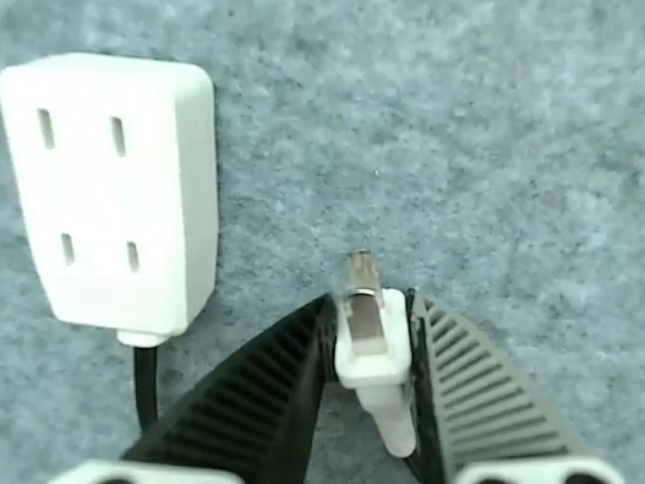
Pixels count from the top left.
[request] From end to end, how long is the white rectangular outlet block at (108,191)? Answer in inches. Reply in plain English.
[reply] around 2.0 in
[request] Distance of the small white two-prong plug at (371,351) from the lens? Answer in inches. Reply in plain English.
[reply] 4.4 in or so.
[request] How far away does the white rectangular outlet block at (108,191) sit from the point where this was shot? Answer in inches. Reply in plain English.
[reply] It's roughly 3.8 in from the lens.
